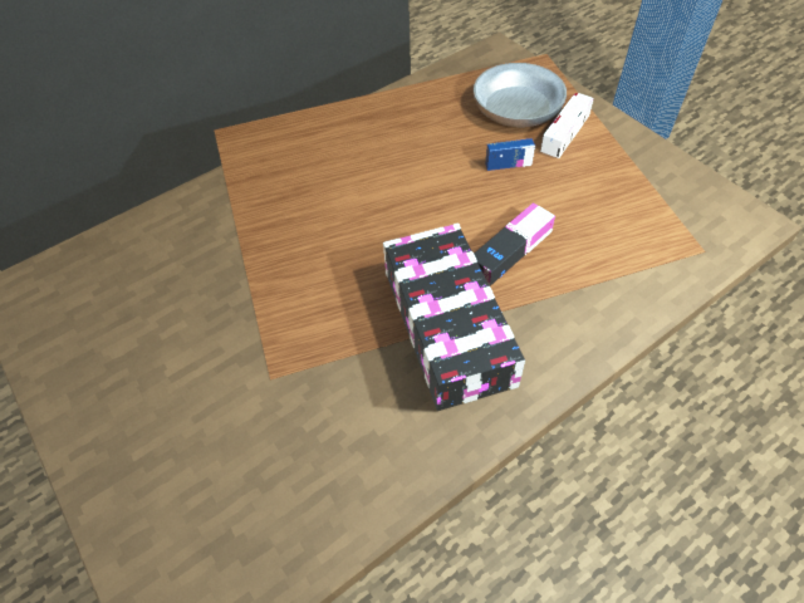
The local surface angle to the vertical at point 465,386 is 0°.
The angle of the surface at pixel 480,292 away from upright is 90°.
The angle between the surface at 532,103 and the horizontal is 0°.
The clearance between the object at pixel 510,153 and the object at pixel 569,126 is 2.2 centimetres.
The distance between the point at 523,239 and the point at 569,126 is 21.2 centimetres.
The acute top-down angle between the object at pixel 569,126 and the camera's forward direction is 35°.
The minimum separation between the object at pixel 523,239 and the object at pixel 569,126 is 11.9 centimetres.
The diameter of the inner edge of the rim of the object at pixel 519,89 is 12.5 centimetres.
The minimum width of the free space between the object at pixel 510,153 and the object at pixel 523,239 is 9.3 centimetres.
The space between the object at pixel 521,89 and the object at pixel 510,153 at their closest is 4.6 centimetres.
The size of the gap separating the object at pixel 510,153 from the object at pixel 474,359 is 15.2 centimetres.
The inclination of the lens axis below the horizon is 54°.
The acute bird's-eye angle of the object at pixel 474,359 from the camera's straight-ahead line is 14°.
